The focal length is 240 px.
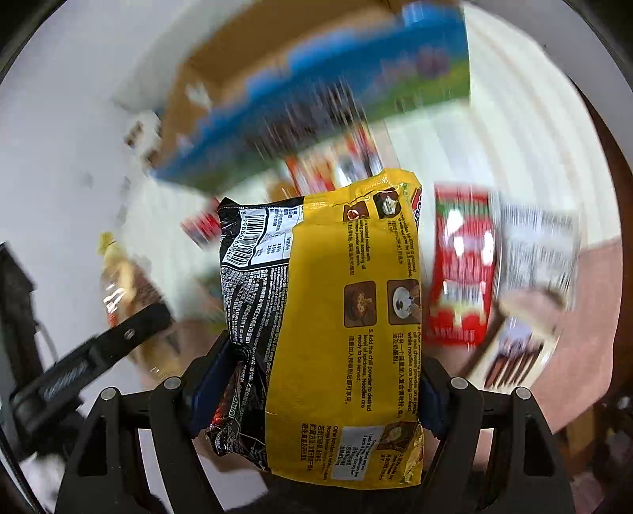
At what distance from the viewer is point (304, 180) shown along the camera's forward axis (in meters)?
0.225

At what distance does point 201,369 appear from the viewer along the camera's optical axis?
7.2 centimetres

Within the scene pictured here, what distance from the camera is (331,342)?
0.259 ft

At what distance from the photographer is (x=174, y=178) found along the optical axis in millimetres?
205

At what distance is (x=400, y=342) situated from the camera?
7.5 cm

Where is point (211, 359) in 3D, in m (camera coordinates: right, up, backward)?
(-0.038, -0.031, -0.077)

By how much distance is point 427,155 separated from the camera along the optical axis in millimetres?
173

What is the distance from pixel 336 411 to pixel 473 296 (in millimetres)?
147

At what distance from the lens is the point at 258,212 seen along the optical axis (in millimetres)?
112

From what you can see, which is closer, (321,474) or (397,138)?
(321,474)

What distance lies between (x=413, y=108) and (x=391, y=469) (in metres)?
0.246

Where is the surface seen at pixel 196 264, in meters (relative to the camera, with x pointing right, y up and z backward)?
(-0.156, 0.010, -0.284)

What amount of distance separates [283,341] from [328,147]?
196 millimetres

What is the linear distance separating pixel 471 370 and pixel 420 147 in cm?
19.0

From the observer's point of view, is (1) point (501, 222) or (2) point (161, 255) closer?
(1) point (501, 222)

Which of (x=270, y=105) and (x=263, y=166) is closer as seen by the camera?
(x=270, y=105)

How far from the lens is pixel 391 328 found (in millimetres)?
77

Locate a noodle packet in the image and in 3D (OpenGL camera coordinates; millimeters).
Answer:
[335,316], at (6, -15, -82)
